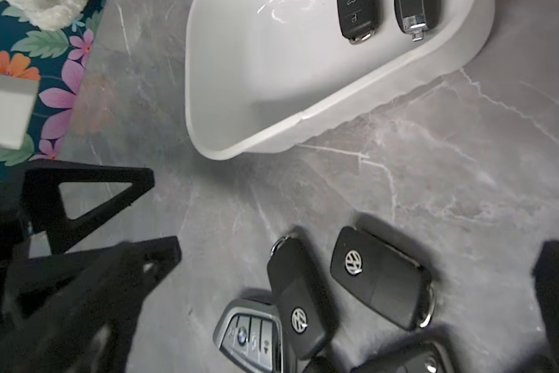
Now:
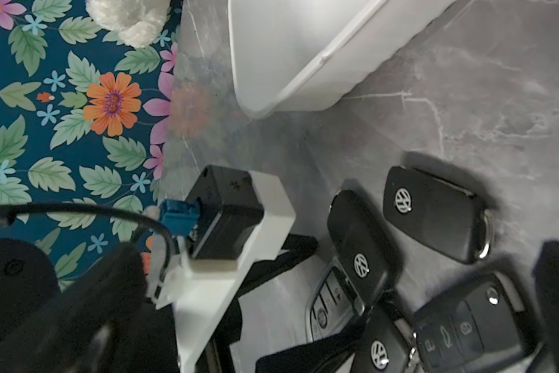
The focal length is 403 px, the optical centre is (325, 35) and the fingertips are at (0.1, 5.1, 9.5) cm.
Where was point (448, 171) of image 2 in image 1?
[397, 238]
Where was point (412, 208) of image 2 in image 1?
[362, 271]
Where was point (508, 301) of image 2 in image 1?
[444, 370]
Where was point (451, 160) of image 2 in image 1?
[401, 228]
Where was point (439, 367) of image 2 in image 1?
out of view
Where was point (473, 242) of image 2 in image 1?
[417, 312]
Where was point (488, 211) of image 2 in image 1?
[433, 284]
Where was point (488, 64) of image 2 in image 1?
[446, 147]
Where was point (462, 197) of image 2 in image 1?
[410, 267]
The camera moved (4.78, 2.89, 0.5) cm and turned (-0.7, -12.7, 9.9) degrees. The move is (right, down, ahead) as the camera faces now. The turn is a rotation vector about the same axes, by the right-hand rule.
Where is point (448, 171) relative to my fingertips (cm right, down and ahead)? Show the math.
Same point in image 1: (397, 238)
Lens distortion: small
Corrected for the turn = (397, 238) rotated by (0.7, 12.7, -9.9) degrees = (531, 223)
Disparity in x = 531 - 448 = 83 px
Pixels from centre = 531 - 325 = 206 px
Depth = (focal length × move right - pixels from centre × move ahead) / disparity = (403 × 4.78 - 206 × 0.5) / 83 = (1926.34 - 103) / 83 = 1823.34 / 83 = 22.0 cm
Right of the camera ≈ 6.7 cm
Down from the camera ≈ 6.9 cm
Offset = (right, down, depth) - fingertips = (6.7, 6.9, 22.0) - (0.1, 5.1, 9.5) = (6.6, 1.8, 12.5) cm
Between the fingers? no
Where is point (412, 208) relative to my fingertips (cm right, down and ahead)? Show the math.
Same point in image 1: (362, 271)
Lens distortion: small
Corrected for the turn = (362, 271) rotated by (0.7, 12.7, -9.9) degrees = (497, 260)
Disparity in x = 497 - 412 = 85 px
Pixels from centre = 497 - 325 = 172 px
Depth = (focal length × move right - pixels from centre × move ahead) / disparity = (403 × 4.78 - 172 × 0.5) / 85 = (1926.34 - 86) / 85 = 1840.34 / 85 = 21.7 cm
Right of the camera ≈ 4.6 cm
Down from the camera ≈ 8.7 cm
Offset = (right, down, depth) - fingertips = (4.6, 8.7, 21.7) - (0.1, 5.1, 9.5) = (4.5, 3.6, 12.2) cm
Between the fingers? no
